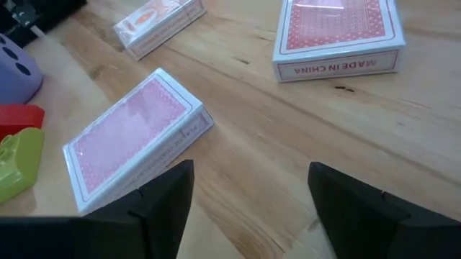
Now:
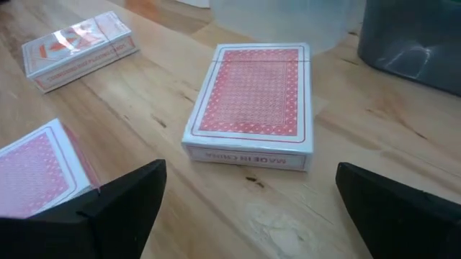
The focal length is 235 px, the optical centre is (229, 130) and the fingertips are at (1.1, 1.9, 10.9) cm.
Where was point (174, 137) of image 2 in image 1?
[258, 69]
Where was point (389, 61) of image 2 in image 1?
out of view
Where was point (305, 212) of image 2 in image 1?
[400, 104]
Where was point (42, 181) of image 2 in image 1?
[164, 109]
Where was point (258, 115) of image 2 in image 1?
[342, 26]
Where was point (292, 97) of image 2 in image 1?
[373, 7]
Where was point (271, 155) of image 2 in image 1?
[361, 56]
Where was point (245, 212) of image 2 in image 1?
[339, 112]
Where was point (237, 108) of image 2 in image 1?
[319, 24]
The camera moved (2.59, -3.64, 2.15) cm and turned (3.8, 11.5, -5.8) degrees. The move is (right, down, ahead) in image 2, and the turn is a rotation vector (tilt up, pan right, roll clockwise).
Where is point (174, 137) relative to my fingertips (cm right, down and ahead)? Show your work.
In image 1: (258, 69)
Lens distortion: small
Corrected for the turn = (258, 69) rotated by (-3.8, -11.5, 5.8) degrees = (216, 87)
Disparity in y = 87 − 137 = -50 px
Pixels from centre = 87 − 130 = -43 px
Depth = (focal length × move down − pixels from centre × move ahead) / disparity = (235 × (-3.64) − (-43) × 2.15) / (-50) = (-855.4 − (-92.45)) / (-50) = -762.95 / (-50) = 15.3 cm
Right of the camera = (x − centre x) × depth / focal length = (174 − 229) × 15.3 / 235 = -3.6 cm
Down from the camera = (y − centre y) × depth / focal length = (137 − 130) × 15.3 / 235 = 0.5 cm
From the fingertips = (right, down, depth) − fingertips = (-3.6, 0.5, 15.3) − (1.1, 1.9, 10.9) = (-4.7, -1.4, 4.4) cm
Between the fingers? no
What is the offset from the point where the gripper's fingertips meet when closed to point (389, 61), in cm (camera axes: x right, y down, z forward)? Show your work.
In image 1: out of view, so can't triangulate
Estimated depth ≈ 15.1 cm
Right of the camera = (x − centre x) × depth / focal length = (389 − 229) × 15.1 / 235 = 10.3 cm
Down from the camera = (y − centre y) × depth / focal length = (61 − 130) × 15.1 / 235 = -4.4 cm
From the fingertips = (right, down, depth) − fingertips = (10.3, -4.4, 15.1) − (1.1, 1.9, 10.9) = (9.2, -6.3, 4.2) cm
Between the fingers? no
